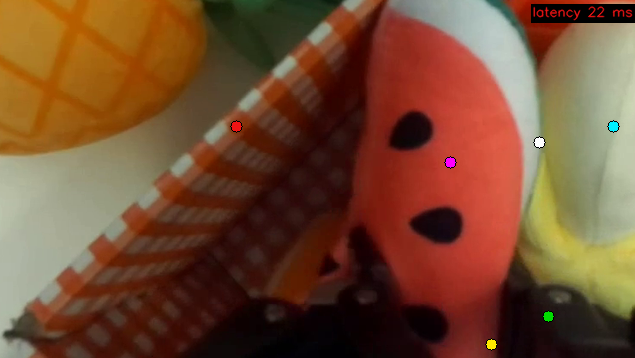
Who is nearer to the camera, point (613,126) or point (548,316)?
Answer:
Point (548,316)
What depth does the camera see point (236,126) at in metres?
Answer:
0.138 metres
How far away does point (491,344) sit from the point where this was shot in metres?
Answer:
0.142 metres
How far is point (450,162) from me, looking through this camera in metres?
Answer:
0.135 metres
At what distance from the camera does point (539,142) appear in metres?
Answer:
0.146 metres
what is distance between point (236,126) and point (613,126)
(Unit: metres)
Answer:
0.089 metres
